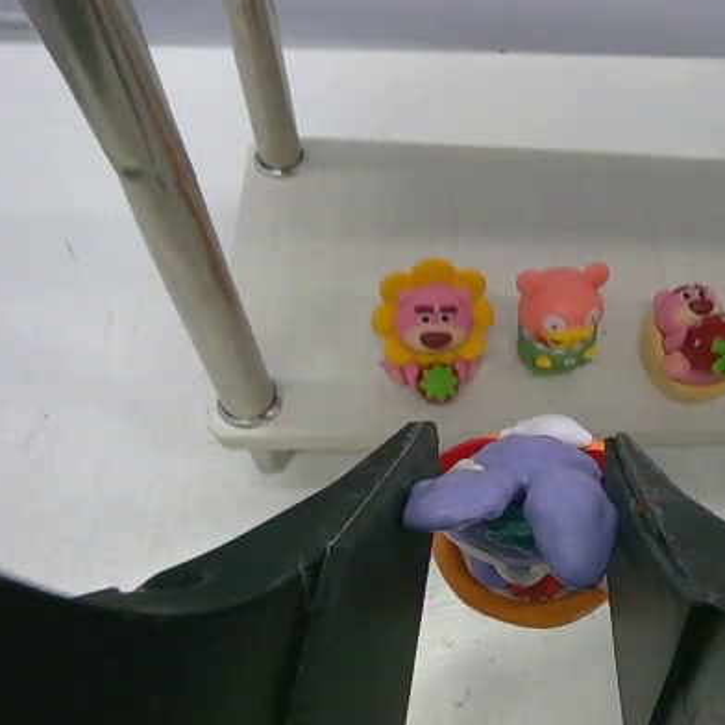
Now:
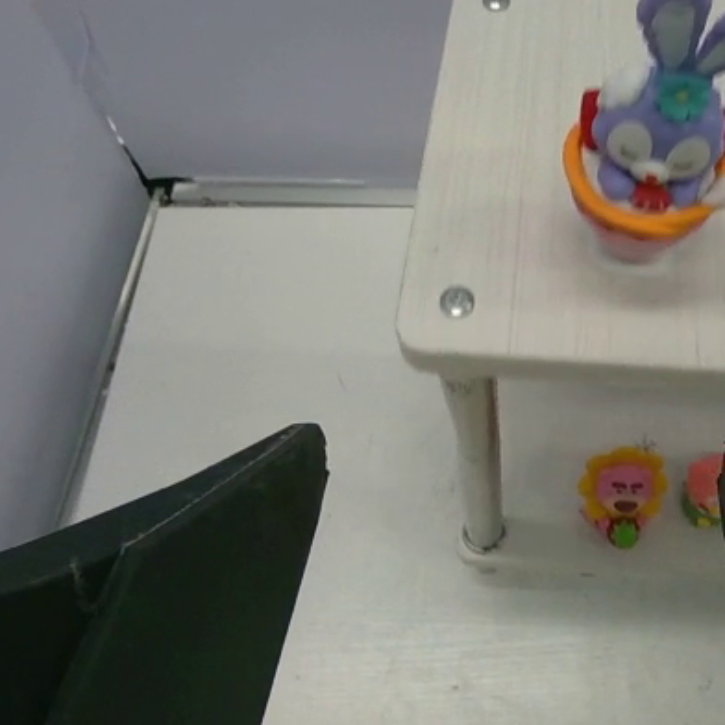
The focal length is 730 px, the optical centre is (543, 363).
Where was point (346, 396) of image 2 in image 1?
[77, 266]
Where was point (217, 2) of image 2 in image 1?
out of view
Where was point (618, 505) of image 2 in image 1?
[426, 339]
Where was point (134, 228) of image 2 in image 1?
out of view
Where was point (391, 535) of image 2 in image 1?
[136, 434]
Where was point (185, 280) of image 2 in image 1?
out of view
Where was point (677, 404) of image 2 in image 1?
[510, 238]
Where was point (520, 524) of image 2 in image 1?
[300, 387]
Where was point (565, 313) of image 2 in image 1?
out of view
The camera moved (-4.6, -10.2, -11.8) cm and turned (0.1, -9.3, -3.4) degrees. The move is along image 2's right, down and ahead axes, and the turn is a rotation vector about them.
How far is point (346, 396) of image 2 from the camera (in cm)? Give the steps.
Same point in image 1: (77, 266)
Lens distortion: small
With the camera's turn undone = (77, 266) rotated by (-0.1, 9.3, 3.4) degrees = (235, 253)
Shift in y = 253 − 396 = -143 px
Pixels from centre = 253 − 363 = -110 px
Depth = (focal length × move down − pixels from centre × move ahead) / shift = (730 × (-10.2) − (-110) × (-11.8)) / (-143) = (-7446 − 1298) / (-143) = -8744 / (-143) = 61.1 cm
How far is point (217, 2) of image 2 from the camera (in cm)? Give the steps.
Same point in image 1: out of view, so can't triangulate
Depth by eye ≈ 54.0 cm
